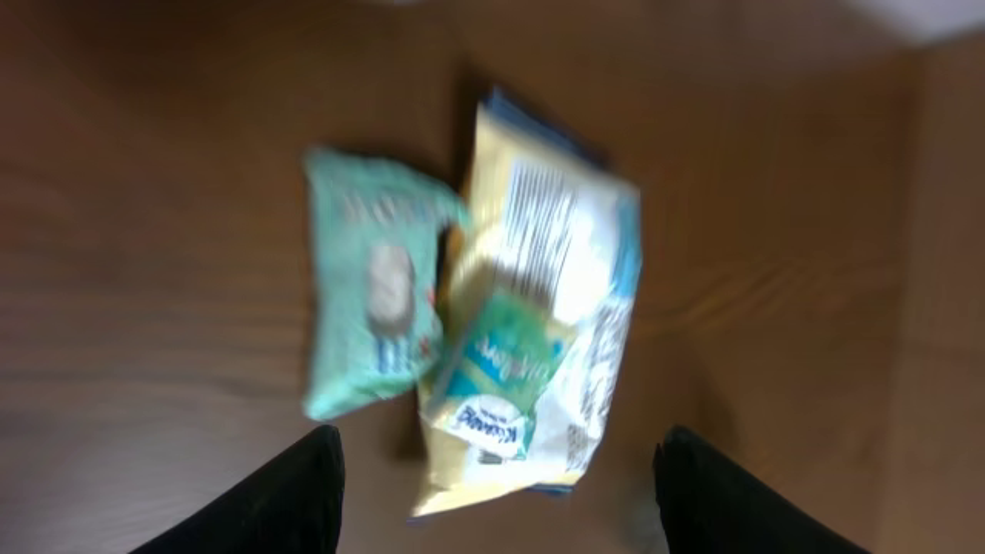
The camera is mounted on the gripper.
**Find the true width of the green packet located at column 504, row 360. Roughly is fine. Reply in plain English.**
Something like 5 cm.

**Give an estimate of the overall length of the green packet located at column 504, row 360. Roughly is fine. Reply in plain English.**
7 cm end to end.

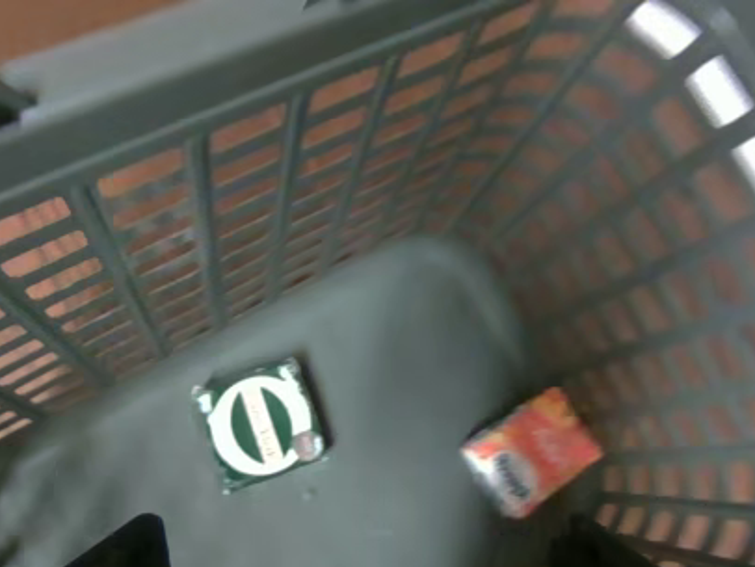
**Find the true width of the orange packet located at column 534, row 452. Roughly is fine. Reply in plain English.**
Something like 5 cm.

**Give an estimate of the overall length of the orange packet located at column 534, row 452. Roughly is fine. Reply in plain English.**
7 cm end to end.

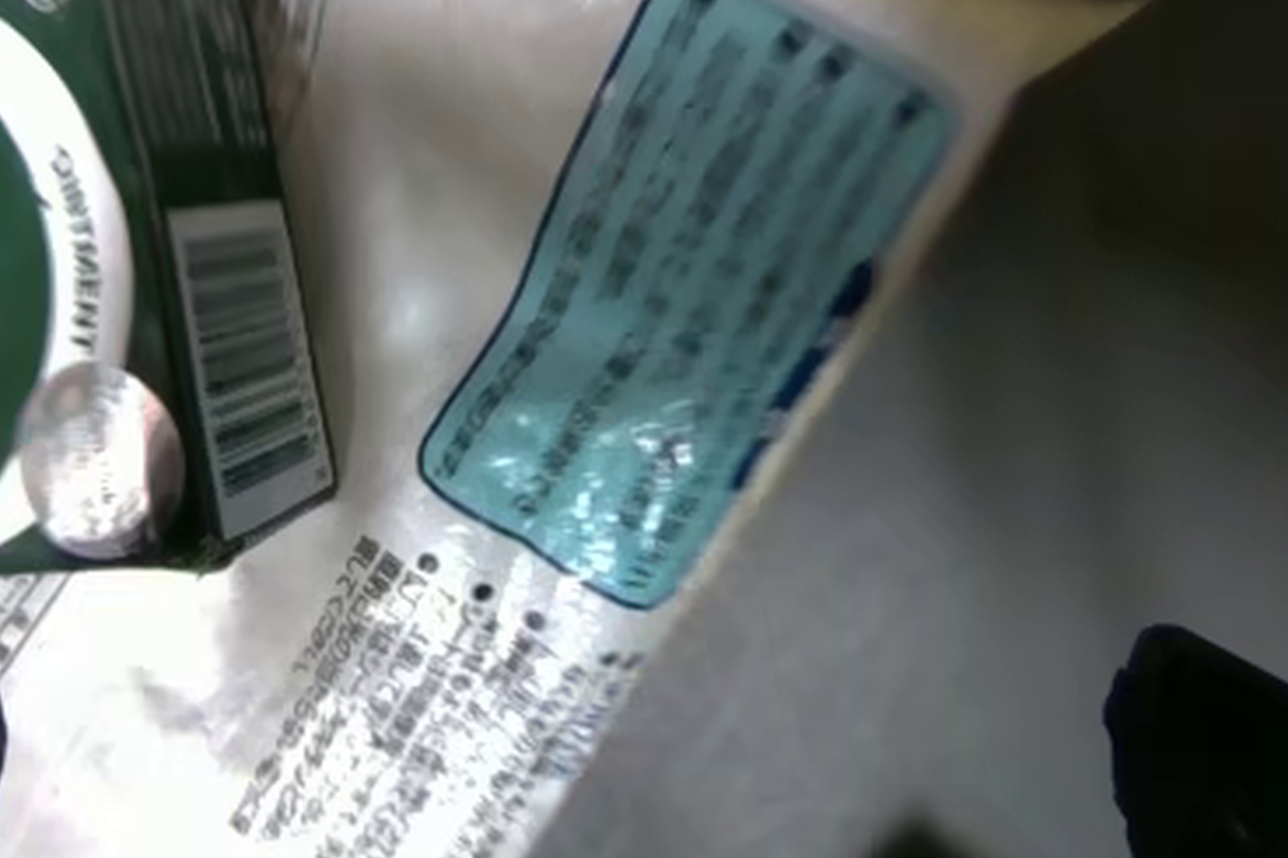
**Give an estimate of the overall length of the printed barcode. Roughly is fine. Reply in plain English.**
3 cm end to end.

